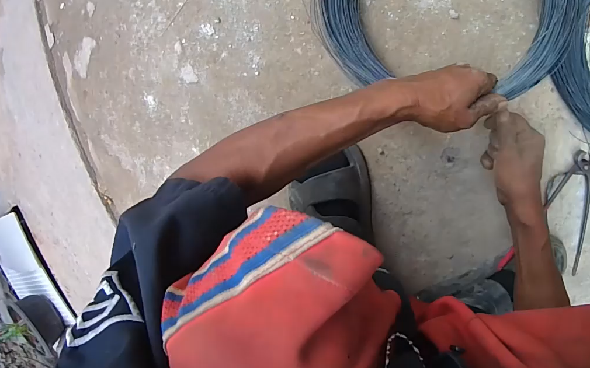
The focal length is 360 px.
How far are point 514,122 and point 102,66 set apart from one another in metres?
0.68

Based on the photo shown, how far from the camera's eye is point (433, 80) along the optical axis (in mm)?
299

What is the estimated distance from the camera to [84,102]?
641 mm

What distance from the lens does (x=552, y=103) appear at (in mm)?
380

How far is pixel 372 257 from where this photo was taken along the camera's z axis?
13.6 centimetres

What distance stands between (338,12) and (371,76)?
9.3 centimetres

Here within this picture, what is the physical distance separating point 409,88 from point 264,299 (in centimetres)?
23.9

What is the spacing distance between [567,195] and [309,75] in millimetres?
412

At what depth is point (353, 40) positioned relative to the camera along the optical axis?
42.4 cm

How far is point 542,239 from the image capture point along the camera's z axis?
31.7 cm

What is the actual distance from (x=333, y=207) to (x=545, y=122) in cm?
30.9

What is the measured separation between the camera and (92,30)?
580 millimetres

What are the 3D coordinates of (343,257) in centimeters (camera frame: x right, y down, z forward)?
(1.7, 2.8, 13.3)

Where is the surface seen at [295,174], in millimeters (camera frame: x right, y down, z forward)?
(0, -9, 326)

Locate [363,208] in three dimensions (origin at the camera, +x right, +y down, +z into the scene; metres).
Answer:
(0.093, 0.035, 0.494)

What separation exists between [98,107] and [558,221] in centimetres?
82.1

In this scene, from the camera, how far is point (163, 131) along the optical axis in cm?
58.9

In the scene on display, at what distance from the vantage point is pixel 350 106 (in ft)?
0.99
